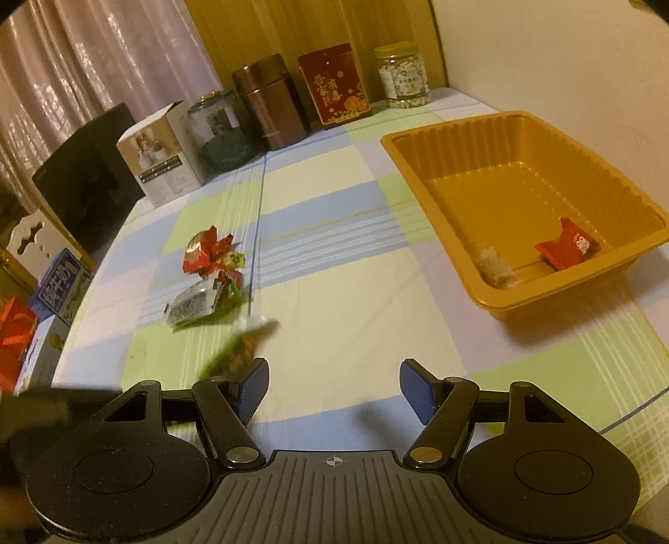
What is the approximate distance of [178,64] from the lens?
3.453 ft

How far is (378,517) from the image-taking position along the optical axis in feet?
0.135

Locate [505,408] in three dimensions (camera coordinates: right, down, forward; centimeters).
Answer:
(5.1, 3.5, 7.8)

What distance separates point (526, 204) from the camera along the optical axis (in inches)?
11.27

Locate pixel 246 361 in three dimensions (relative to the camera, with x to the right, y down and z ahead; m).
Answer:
(-0.077, 0.063, 0.268)

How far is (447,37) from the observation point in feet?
1.601

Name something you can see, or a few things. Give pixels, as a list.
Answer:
- orange tray (422, 168)

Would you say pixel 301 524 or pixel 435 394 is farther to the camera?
pixel 435 394

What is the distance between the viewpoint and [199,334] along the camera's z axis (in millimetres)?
309

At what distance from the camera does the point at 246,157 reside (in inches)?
23.04

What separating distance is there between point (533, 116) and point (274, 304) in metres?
0.387

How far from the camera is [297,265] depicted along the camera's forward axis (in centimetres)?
33.2

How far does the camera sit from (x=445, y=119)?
0.477 metres

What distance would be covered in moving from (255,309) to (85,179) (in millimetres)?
824

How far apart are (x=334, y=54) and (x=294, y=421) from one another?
0.593 m

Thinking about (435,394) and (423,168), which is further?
(423,168)

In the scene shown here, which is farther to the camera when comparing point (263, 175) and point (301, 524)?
point (263, 175)

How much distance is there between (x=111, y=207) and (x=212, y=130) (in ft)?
1.621
